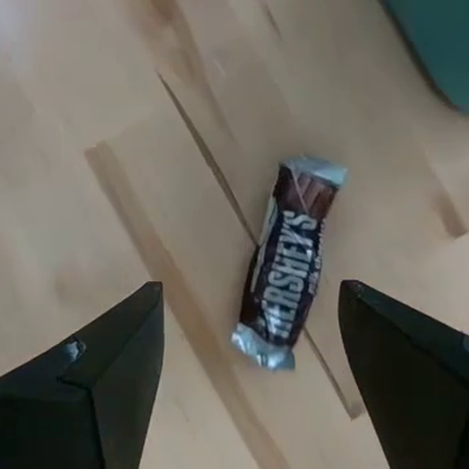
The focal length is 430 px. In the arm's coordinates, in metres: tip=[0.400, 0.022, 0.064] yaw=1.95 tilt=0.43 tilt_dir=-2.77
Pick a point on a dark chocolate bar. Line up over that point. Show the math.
Dark chocolate bar: pixel (284, 271)
Going straight down, the gripper lands at: (249, 287)
Gap right in the picture ≈ 0.014 m
Gap up in the picture ≈ 0.006 m
Picture right, in the arm's axes = (cos(yaw), sin(yaw)) = (cos(1.95), sin(1.95)) = (-0.370, 0.929)
Picture up, in the arm's axes = (-sin(yaw), cos(yaw)) = (-0.929, -0.370)
Move = gap right × picture right + gap up × picture up = 0.014 × (-0.370, 0.929) + 0.006 × (-0.929, -0.370) = (-0.011, 0.011) m
Goal = tip + move = (0.400, 0.022) + (-0.011, 0.011) = (0.389, 0.033) m
Distance to move = √((-0.011)² + 0.011²) = 0.016 m
Lined up to begin with (within 0.02 m)? 0.016 < 0.02, so yes
